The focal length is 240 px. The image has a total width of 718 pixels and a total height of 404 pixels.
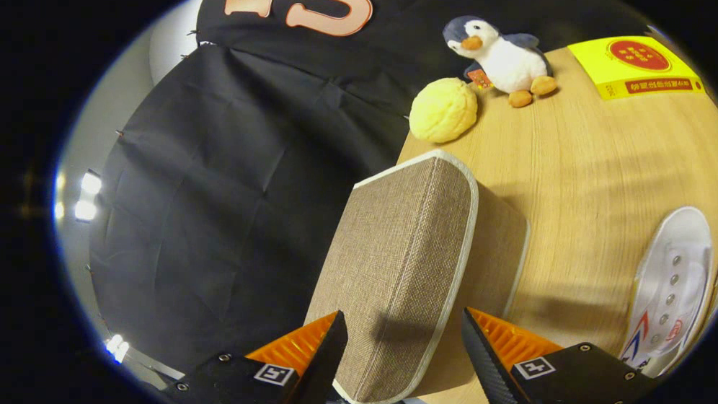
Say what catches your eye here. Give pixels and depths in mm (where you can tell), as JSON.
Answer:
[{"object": "penguin soft toy", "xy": [504, 56], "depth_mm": 270}, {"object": "white shoe", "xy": [673, 288]}, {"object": "yellow plush ball", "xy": [444, 109], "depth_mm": 400}, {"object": "wooden table", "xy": [580, 165], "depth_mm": 197}, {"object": "yellow carton", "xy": [634, 64]}]

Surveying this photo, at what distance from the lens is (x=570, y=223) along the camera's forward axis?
190 millimetres

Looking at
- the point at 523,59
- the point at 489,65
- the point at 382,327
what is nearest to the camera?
the point at 382,327

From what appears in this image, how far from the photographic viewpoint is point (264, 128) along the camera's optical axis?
36.35 inches

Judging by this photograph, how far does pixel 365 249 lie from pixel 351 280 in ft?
0.130

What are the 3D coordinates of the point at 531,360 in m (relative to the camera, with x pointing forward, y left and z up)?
(0.052, -0.062, -0.070)

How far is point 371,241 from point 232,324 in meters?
0.960

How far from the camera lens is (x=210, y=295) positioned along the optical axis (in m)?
0.768

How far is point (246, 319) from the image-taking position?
2.628 feet

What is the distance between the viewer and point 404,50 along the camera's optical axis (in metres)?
0.631

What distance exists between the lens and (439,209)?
169 mm

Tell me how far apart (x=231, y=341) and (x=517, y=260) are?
111.5 cm

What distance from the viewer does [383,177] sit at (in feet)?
0.863

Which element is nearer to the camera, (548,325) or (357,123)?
(548,325)

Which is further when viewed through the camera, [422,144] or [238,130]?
[238,130]

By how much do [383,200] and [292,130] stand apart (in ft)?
2.836

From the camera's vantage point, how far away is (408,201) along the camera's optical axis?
0.191 meters

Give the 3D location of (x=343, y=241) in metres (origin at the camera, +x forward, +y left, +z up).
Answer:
(0.287, 0.020, -0.055)
